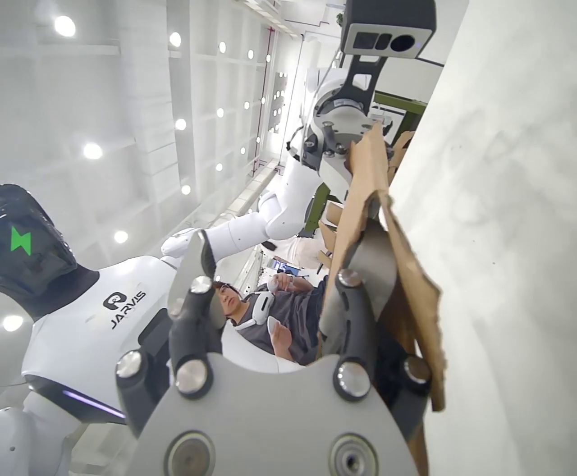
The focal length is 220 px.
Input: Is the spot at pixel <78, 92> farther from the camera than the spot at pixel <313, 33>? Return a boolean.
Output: false
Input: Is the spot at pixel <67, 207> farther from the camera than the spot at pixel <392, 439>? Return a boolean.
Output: true
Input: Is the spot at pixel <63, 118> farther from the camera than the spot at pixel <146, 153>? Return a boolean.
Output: false
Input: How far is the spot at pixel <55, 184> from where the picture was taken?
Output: The spot at pixel <55, 184> sits about 335 centimeters away.
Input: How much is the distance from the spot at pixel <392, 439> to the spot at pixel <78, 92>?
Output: That's roughly 509 centimeters.
